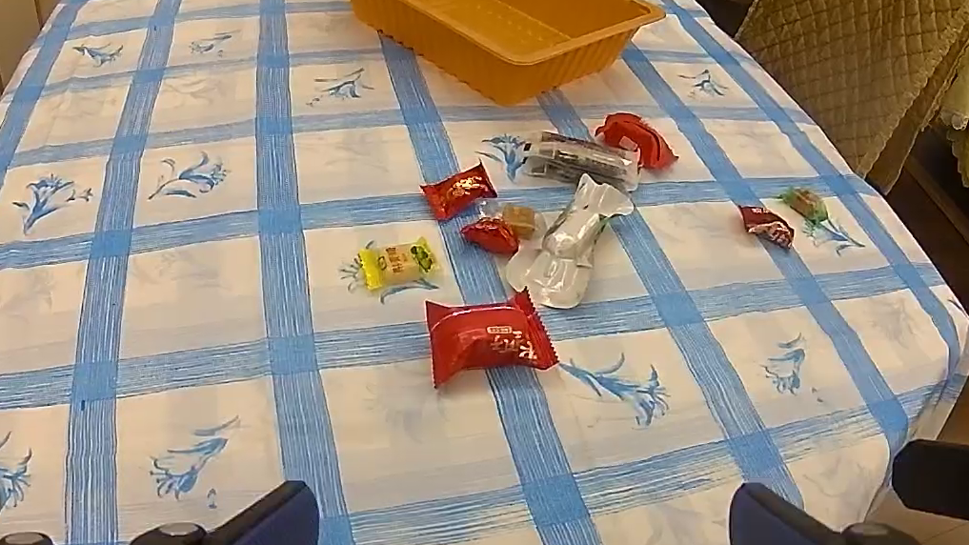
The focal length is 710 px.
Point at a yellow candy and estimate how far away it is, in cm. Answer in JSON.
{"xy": [398, 264], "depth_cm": 42.5}
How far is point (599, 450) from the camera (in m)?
0.37
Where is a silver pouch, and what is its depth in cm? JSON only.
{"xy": [570, 242], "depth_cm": 44.9}
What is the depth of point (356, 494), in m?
0.33
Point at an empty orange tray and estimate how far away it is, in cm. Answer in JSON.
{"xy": [492, 11], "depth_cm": 71.1}
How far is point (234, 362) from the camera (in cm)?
36.9
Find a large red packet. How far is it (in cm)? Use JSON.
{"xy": [489, 340], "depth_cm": 37.7}
